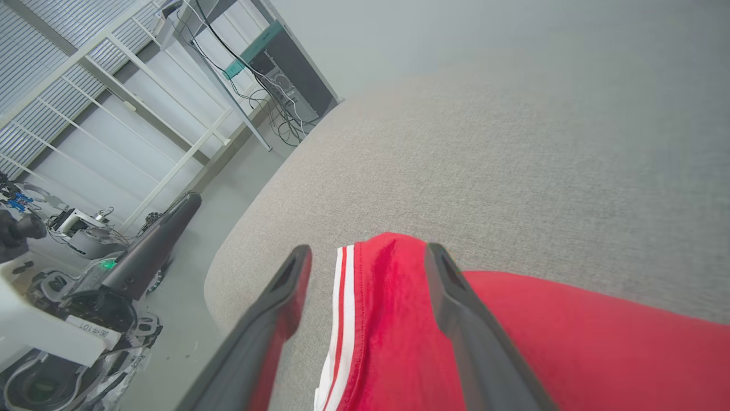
Straight-line distance, the surface at <567, 155> to the surface at <179, 71>: 2289 millimeters.
In terms of distance to the camera, between the surface at <179, 71> and the surface at <495, 346> the larger belongs to the surface at <179, 71>.
The nearer to the camera, of the surface at <567, 155> and the surface at <682, 237>, is the surface at <682, 237>.
